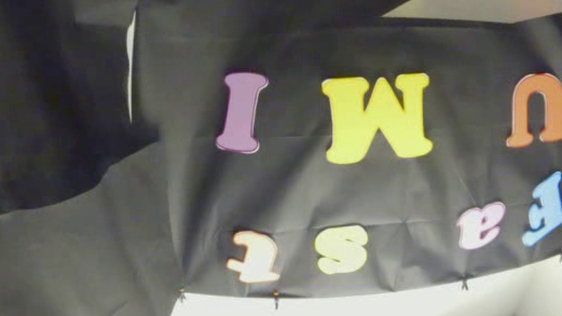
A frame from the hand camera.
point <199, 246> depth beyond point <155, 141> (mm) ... 209
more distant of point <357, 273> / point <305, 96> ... point <357, 273>
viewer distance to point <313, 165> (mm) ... 1133
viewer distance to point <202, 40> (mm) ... 1022
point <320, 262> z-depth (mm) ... 1264
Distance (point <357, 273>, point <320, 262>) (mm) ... 165
